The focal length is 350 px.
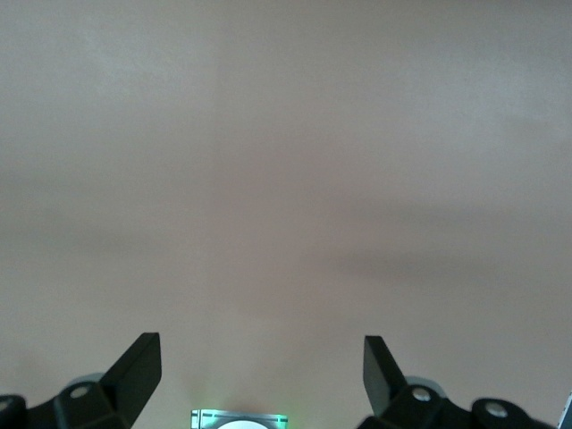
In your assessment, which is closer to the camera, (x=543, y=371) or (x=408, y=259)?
(x=408, y=259)

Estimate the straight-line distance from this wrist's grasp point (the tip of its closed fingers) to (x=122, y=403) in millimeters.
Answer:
66

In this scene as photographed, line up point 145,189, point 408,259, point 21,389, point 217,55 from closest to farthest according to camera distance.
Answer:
point 217,55 → point 145,189 → point 408,259 → point 21,389

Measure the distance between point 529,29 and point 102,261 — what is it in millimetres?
792

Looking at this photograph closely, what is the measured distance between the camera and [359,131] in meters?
0.56

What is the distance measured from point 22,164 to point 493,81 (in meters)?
0.77

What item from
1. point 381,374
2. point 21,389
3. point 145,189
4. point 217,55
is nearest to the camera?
point 381,374

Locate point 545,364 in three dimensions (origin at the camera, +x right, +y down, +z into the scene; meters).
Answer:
(0.519, 0.299, 0.691)

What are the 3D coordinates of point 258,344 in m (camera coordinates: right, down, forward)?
(-0.057, 0.247, 0.663)

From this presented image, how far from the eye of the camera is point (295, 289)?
0.63 metres

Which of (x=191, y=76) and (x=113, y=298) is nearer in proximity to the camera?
(x=191, y=76)

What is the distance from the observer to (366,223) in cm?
60.1

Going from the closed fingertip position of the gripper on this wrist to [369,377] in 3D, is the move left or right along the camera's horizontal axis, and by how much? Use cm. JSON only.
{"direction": "right", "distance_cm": 4.3}

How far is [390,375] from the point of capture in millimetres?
115

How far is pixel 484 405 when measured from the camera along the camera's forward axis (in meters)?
0.10

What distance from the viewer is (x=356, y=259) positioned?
619 mm

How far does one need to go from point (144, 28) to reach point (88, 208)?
303mm

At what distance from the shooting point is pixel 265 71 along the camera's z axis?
1.734 feet

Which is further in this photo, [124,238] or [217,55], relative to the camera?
[124,238]

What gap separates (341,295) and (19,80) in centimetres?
63.1

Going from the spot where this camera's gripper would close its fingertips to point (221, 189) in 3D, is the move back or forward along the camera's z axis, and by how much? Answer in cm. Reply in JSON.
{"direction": "forward", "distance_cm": 41.4}

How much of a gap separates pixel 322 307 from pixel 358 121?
33.8cm

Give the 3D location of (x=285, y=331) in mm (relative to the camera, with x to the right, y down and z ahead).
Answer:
(-5, 219, 656)

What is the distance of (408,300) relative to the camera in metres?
0.64

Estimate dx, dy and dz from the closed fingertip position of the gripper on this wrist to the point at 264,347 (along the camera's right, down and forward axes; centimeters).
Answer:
(-3.4, 19.3, 50.1)

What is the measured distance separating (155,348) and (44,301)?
631 mm

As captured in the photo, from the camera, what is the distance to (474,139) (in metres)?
0.56
